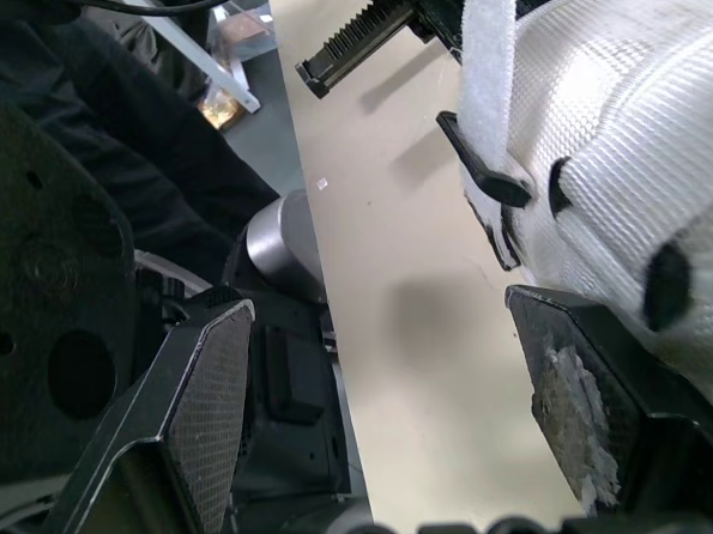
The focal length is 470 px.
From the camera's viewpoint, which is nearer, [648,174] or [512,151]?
[648,174]

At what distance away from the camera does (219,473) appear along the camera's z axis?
76 millimetres

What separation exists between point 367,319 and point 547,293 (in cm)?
10.9

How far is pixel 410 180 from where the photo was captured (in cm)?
20.7

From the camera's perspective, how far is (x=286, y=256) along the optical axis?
36.5cm

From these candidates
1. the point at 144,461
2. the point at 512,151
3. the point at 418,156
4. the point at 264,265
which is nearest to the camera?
the point at 144,461

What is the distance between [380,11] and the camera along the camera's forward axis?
16.1 cm

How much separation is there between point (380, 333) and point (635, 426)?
0.423 feet

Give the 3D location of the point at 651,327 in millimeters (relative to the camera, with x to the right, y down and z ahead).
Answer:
(42, 9, 67)

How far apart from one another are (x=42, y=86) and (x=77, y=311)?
22.12 inches

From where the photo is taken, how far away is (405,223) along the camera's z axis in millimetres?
200

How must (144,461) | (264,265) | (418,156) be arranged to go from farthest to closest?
(264,265) > (418,156) > (144,461)

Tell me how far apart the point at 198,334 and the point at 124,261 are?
13.3 centimetres

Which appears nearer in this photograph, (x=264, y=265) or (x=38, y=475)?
(x=38, y=475)

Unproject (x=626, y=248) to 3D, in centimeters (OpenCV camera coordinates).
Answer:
(4.1, -0.3, 7.0)

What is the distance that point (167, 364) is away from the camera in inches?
2.79

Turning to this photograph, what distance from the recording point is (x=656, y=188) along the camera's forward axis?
6.5 cm

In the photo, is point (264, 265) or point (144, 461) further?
point (264, 265)

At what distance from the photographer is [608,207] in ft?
0.235

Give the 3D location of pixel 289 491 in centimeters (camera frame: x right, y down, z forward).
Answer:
(-3.9, 13.2, 27.1)

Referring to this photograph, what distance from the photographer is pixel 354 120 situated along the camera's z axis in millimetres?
237

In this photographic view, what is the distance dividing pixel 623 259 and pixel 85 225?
178mm
